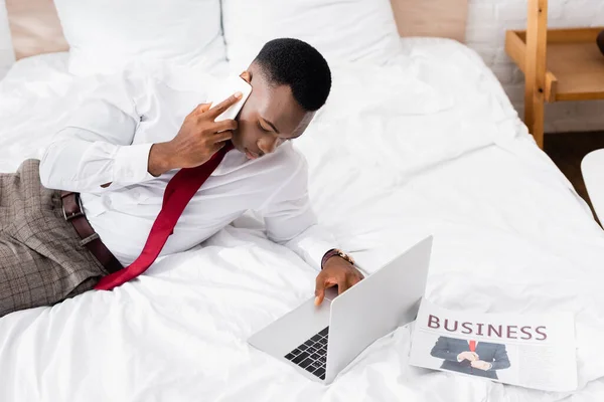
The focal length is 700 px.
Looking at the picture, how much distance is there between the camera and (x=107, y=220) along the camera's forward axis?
1376 mm

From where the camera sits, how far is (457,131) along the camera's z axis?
1937 mm

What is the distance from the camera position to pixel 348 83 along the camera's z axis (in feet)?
6.88

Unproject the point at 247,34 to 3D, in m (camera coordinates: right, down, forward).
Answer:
(-0.18, -0.54, 2.26)

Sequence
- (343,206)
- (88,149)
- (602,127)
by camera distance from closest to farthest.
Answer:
1. (88,149)
2. (343,206)
3. (602,127)

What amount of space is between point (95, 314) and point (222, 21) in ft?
4.50

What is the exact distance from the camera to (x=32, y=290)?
126 cm

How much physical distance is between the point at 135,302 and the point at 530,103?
1.59 meters

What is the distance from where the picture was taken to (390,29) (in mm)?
2322

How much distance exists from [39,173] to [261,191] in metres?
0.43

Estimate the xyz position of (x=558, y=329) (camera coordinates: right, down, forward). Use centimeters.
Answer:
(43, 22, 117)

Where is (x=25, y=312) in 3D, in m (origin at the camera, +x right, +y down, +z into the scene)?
(-0.49, 0.20, 1.23)

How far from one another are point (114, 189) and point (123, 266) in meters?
0.17

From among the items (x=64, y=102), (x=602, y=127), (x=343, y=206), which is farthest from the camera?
(x=602, y=127)

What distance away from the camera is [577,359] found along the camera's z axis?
1.11 metres

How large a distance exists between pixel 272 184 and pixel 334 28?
40.7 inches

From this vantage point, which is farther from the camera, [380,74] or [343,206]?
[380,74]

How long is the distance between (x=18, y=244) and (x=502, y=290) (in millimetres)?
923

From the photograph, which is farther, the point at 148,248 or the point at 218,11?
the point at 218,11

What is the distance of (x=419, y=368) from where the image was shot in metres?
1.11

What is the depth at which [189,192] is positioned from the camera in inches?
51.6

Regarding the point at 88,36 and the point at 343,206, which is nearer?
the point at 343,206

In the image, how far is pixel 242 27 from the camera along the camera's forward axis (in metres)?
2.26
